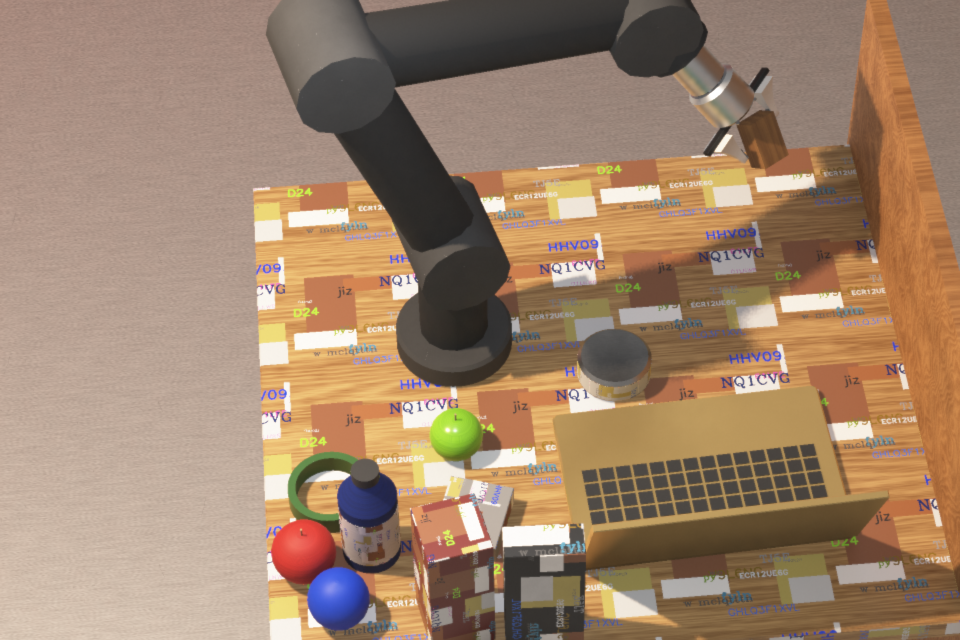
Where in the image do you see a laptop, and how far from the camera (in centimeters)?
(705, 476), 280.9 centimeters

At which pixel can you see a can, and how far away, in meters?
(614,364), 2.883 meters

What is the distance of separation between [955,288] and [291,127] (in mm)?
1646

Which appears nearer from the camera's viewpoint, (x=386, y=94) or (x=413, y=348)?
(x=386, y=94)

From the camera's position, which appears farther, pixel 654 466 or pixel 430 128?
pixel 430 128

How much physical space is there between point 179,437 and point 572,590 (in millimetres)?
1214

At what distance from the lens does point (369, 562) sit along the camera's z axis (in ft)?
8.969

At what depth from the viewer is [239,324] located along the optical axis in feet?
12.545

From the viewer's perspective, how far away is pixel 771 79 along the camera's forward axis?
283.6cm

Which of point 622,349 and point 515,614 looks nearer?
point 515,614

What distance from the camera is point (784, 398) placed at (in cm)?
287.7

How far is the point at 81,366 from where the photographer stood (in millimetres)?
3778

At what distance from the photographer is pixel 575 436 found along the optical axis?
9.345 ft

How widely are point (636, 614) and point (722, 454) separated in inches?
8.94

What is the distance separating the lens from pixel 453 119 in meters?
4.087

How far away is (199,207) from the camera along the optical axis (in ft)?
13.043

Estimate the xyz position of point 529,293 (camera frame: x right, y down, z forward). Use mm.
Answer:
(59, -31, 2998)

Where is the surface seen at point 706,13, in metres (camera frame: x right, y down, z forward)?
(0.379, -0.513, 4.232)

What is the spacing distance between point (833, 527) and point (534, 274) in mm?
524
